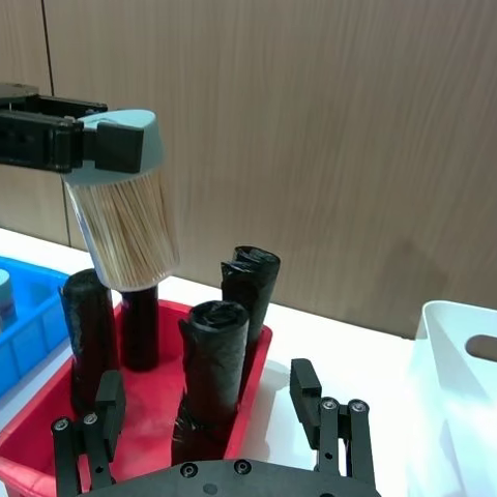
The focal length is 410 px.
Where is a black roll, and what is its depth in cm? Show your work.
Location: (86, 297)
Opposite edges: (71, 343), (114, 339)
Span in the image = √((114 − 71)² + (343 − 339)²) = 43 px
Physical span ≈ 3.7 cm
Depth = focal length × physical span / span in the image = 410 × 3.7 / 43 = 35.3 cm
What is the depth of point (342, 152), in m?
0.49
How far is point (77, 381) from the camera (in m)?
0.36
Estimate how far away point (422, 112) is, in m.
0.44
